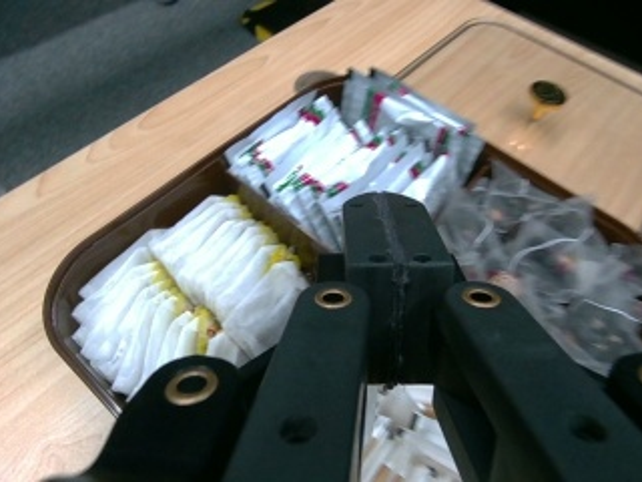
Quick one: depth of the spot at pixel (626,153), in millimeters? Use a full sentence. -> The z-distance from the camera to the spot at pixel (626,153) is 363 millimeters.
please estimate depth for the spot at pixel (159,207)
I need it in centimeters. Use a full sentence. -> Relative to the camera, the spot at pixel (159,207) sits at a depth of 25.5 centimeters.
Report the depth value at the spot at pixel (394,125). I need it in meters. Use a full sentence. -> The depth of the spot at pixel (394,125) is 0.282 meters.
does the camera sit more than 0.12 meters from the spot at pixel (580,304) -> Yep.
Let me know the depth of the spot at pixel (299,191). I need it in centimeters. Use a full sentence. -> The spot at pixel (299,191) is at a depth of 25.8 centimeters.
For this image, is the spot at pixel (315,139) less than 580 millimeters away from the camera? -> Yep.
